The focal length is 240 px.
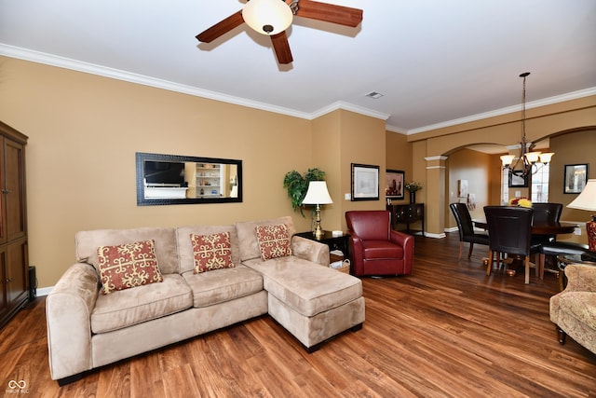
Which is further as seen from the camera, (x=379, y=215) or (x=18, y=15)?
(x=379, y=215)

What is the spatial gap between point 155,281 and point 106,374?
0.68 meters

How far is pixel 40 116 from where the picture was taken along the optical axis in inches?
110

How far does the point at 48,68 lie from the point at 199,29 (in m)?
1.98

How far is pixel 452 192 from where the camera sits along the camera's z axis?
7488 mm

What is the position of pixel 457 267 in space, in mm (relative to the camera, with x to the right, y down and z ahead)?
(2640, 1124, 4016)

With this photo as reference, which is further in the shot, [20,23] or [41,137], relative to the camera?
[41,137]

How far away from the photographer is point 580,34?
2490 mm

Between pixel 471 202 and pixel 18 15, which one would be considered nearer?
pixel 18 15

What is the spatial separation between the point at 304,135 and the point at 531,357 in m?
4.24

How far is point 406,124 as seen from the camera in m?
5.89

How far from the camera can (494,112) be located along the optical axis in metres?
4.89

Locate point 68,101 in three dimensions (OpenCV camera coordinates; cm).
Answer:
(-276, -117, 292)

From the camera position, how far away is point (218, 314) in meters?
2.15

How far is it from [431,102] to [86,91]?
5.26 meters

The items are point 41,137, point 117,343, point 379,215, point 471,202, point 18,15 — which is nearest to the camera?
point 117,343

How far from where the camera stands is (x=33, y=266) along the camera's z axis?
2.79 m

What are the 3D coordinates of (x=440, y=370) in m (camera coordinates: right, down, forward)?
(1.00, 1.20, 1.71)

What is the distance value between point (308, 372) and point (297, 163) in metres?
3.61

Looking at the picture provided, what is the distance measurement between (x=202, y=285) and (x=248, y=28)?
8.15 ft

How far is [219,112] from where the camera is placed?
12.8ft

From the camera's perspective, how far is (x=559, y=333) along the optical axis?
198 centimetres

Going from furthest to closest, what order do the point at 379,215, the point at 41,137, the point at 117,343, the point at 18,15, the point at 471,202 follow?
the point at 471,202 → the point at 379,215 → the point at 41,137 → the point at 18,15 → the point at 117,343
